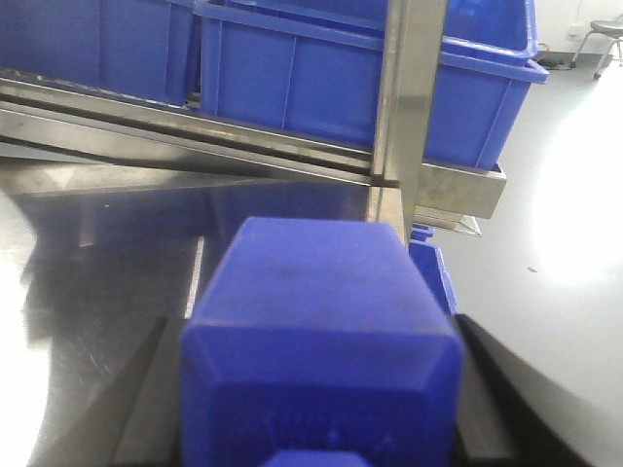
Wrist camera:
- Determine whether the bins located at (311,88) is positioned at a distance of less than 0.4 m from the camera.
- No
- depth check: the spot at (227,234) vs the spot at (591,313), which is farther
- The spot at (591,313)
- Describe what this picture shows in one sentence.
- A blurry dark blue object is close to the camera in front of a metal-framed structure, with blue plastic bins behind it and a pale grey floor to the right.
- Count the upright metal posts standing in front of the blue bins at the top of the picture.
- One
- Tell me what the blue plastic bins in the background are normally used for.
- Storing or carrying items
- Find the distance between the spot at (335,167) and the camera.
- 0.689 m
